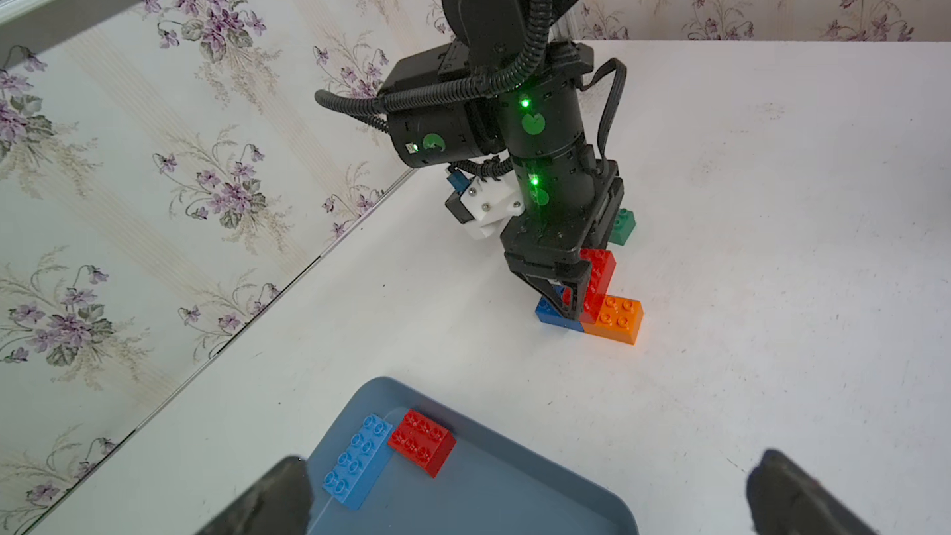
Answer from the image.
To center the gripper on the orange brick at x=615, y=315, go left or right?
Right
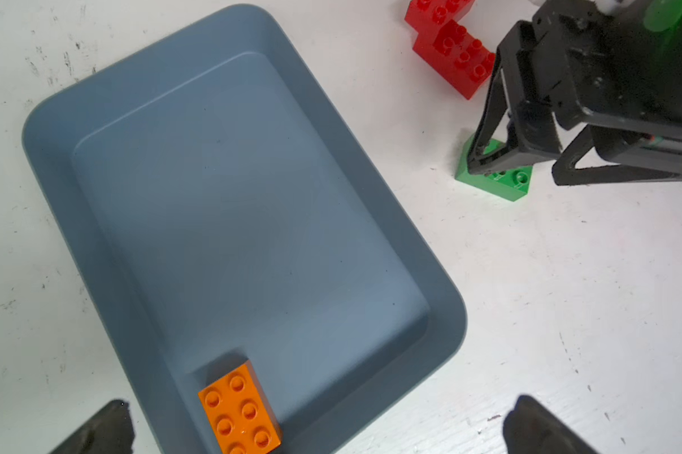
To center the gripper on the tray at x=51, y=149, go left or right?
Left
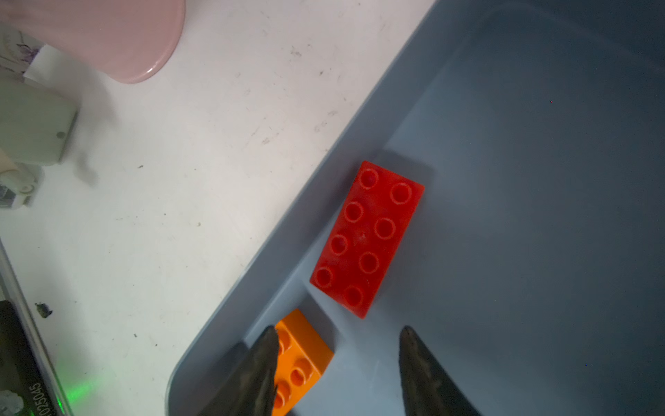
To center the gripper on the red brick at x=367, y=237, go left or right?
Right
